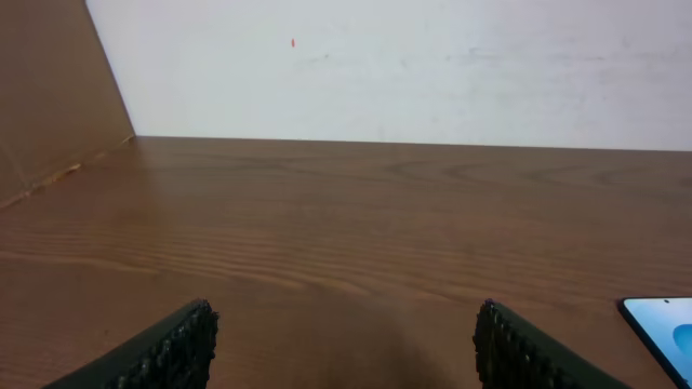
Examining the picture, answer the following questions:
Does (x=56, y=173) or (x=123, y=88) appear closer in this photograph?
(x=56, y=173)

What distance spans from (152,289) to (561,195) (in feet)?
1.593

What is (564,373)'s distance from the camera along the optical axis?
0.198ft

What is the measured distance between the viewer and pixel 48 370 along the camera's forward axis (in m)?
0.266

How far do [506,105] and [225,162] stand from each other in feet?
1.494

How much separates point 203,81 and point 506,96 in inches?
19.66

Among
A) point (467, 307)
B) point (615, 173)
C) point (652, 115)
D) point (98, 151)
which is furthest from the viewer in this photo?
point (98, 151)

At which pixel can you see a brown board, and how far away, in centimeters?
[49, 97], 52.1 centimeters

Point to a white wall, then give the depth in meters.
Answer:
[434, 65], 0.532 meters

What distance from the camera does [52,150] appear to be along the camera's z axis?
532 millimetres

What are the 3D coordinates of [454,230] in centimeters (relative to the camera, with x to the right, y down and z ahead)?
(12.0, 4.0, 39.6)

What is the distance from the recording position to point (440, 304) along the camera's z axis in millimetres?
308

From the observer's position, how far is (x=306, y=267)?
0.355m

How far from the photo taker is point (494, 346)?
86mm

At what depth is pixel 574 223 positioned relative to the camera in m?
0.400

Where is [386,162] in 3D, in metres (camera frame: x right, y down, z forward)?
(0.059, -0.050, 0.546)

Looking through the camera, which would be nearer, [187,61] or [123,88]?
[187,61]

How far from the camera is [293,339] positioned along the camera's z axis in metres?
0.282

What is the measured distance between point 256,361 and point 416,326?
130mm
